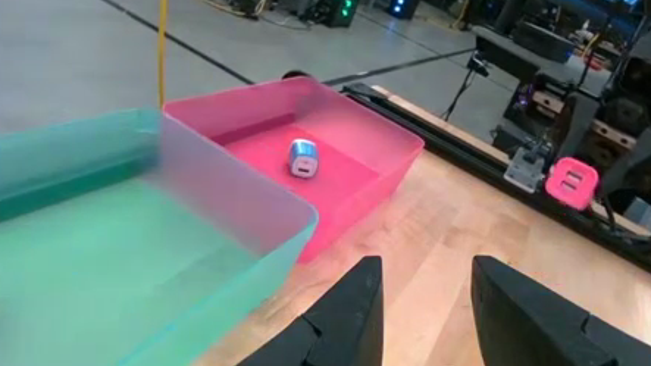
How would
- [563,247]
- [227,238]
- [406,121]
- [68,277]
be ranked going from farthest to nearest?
[406,121] → [563,247] → [227,238] → [68,277]

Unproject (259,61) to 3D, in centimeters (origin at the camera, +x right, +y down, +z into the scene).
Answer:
(-44.3, -83.6, 335.0)

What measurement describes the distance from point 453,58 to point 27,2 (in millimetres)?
3809

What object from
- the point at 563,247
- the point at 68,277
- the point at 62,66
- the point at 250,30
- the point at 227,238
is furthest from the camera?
the point at 250,30

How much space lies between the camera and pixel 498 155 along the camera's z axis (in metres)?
0.777

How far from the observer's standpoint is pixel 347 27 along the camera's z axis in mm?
5063

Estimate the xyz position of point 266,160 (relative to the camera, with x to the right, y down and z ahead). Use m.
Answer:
(-0.064, -0.025, 0.549)

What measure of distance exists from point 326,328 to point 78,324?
0.955 ft

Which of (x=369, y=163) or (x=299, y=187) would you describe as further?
(x=369, y=163)

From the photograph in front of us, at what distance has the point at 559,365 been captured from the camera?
0.201 ft

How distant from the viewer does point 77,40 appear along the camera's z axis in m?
2.712

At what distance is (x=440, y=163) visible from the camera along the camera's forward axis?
2.322 ft

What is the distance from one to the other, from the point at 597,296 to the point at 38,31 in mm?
2947

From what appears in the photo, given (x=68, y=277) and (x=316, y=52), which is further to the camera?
(x=316, y=52)

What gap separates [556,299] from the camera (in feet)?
0.253

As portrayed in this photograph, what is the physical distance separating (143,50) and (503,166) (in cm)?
262.5

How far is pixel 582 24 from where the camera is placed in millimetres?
1061

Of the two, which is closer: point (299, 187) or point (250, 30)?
point (299, 187)

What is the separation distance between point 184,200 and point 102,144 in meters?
0.079

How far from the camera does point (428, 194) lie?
1.996 ft

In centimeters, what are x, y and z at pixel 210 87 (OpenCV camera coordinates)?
(-63.1, -53.4, 275.9)

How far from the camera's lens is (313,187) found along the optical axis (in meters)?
0.533

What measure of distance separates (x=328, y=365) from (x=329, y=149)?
1.869 ft
